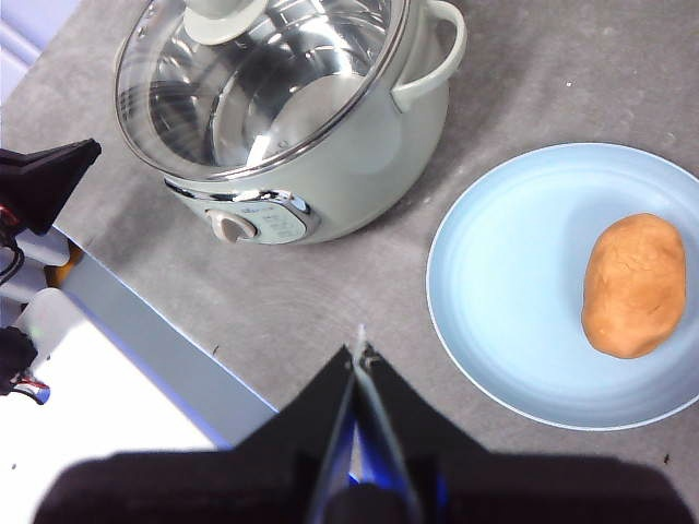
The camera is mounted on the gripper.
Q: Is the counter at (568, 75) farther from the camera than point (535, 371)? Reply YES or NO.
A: YES
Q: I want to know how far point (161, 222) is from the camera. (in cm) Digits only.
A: 52
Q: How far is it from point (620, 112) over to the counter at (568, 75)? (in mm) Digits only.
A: 56
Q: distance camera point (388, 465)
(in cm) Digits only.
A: 9
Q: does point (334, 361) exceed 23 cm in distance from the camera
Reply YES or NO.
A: NO
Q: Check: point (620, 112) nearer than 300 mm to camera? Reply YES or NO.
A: NO
